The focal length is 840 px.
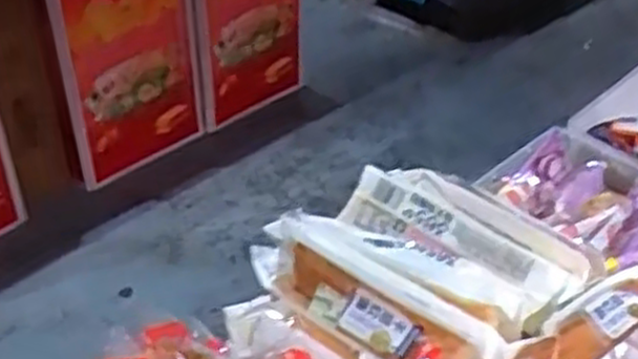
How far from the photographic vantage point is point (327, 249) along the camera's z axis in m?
0.740

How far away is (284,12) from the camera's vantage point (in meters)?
2.179

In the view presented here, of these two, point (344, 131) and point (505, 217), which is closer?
point (505, 217)

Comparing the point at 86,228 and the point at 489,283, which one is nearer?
the point at 489,283

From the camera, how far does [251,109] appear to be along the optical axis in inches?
88.46

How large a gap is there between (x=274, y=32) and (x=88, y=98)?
1.796 feet

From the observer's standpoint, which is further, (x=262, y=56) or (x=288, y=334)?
(x=262, y=56)

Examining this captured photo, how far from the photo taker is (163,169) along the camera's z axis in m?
2.055

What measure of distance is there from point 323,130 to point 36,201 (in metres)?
0.732

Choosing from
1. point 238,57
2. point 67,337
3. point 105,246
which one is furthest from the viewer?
point 238,57

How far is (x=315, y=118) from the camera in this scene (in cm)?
219.7

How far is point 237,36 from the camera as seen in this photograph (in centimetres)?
210.5

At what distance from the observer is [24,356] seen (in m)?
1.623

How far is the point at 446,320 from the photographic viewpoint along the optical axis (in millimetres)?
669

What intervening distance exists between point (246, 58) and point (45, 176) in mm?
575

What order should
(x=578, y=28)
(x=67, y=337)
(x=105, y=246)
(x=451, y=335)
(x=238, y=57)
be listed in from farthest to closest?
(x=578, y=28) > (x=238, y=57) > (x=105, y=246) > (x=67, y=337) > (x=451, y=335)

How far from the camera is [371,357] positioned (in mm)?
670

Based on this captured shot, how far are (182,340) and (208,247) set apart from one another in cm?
126.0

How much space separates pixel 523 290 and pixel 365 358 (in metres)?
0.157

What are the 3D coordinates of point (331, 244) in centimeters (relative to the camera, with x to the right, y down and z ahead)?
(1.1, 5.8, 74.9)

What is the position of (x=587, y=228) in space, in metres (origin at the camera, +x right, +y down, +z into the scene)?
(0.294, 0.053, 0.910)

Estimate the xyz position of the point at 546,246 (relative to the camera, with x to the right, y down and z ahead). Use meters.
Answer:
(0.211, 0.062, 0.770)

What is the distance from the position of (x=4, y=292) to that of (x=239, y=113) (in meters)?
0.746
